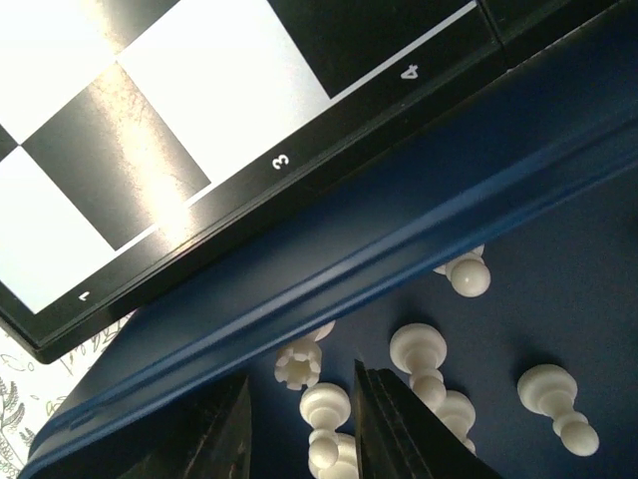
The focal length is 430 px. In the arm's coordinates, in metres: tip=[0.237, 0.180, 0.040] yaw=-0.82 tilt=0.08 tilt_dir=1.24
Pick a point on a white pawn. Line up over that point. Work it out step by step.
White pawn: at (547, 389)
Going straight down, the gripper lands at: (311, 384)
Error right in the image ≈ 0.065 m
Error up in the image ≈ -0.017 m
Image right, in the arm's axes = (cos(yaw), sin(yaw)) = (cos(-0.82), sin(-0.82)) = (0.682, -0.731)
Image up, in the arm's axes = (-sin(yaw), cos(yaw)) = (0.731, 0.682)
Move = error right × image right + error up × image up = 0.065 × (0.682, -0.731) + (-0.017) × (0.731, 0.682) = (0.032, -0.059) m
Target = tip + move = (0.237, 0.180) + (0.032, -0.059) = (0.269, 0.121) m
Distance to move = √(0.032² + (-0.059)²) = 0.067 m
Lined up before the move (within 0.02 m)? 0.067 ≥ 0.02, so no
